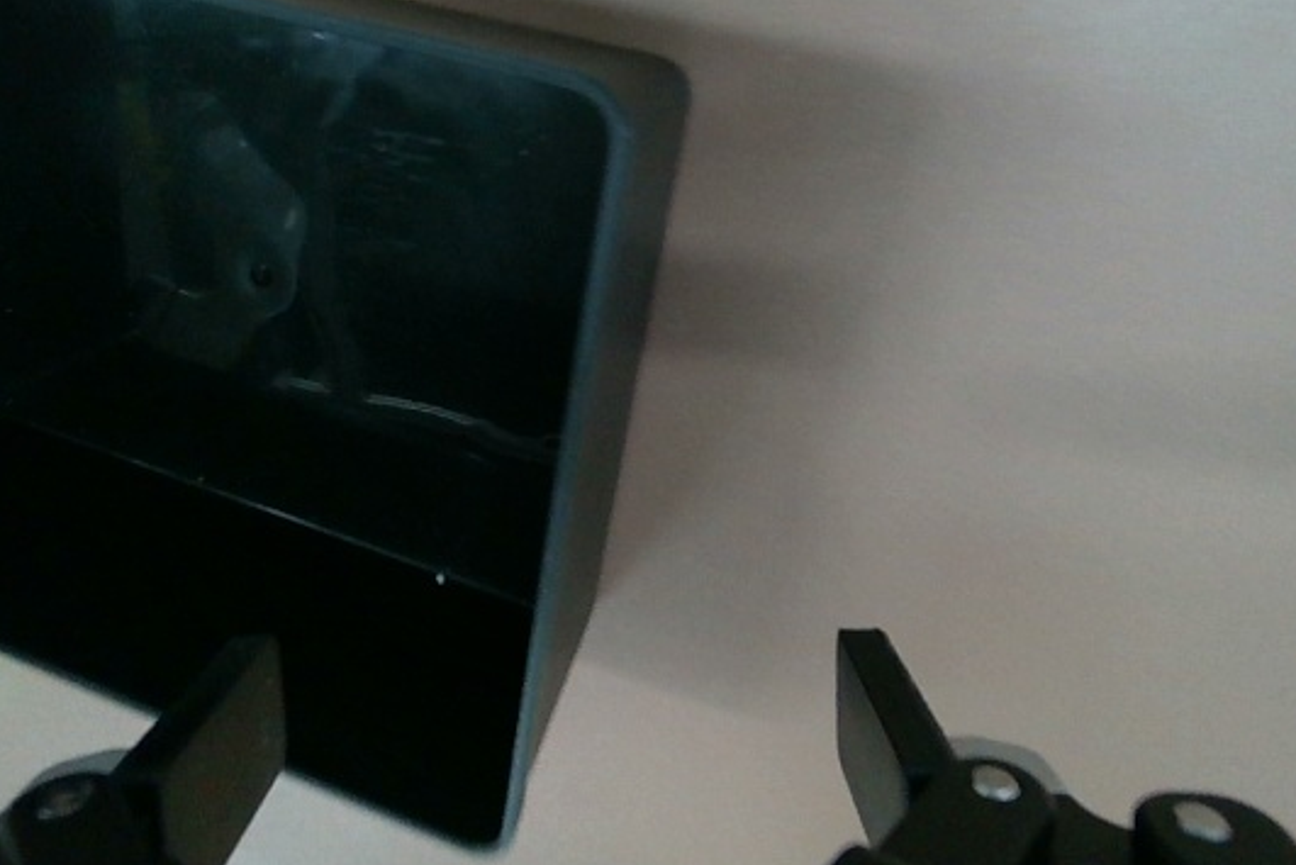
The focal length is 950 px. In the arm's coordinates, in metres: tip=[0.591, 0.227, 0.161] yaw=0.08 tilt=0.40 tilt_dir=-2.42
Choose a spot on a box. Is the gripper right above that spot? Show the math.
Box: at (244, 283)
Going straight down, the gripper lands at: (747, 320)
Offset right in the picture ≈ -0.197 m
Offset up in the picture ≈ -0.004 m
Picture right, in the arm's axes = (cos(yaw), sin(yaw)) = (cos(0.08), sin(0.08)) = (0.997, 0.080)
Picture up, in the arm's axes = (-sin(yaw), cos(yaw)) = (-0.080, 0.997)
Move = offset right × picture right + offset up × picture up = -0.197 × (0.997, 0.080) + (-0.004) × (-0.080, 0.997) = (-0.196, -0.020) m
New position = tip + move = (0.591, 0.227) + (-0.196, -0.020) = (0.395, 0.207) m
Distance to move = √((-0.196)² + (-0.020)²) = 0.197 m
Lined up (within 0.02 m)? 0.197 ≥ 0.02, so no
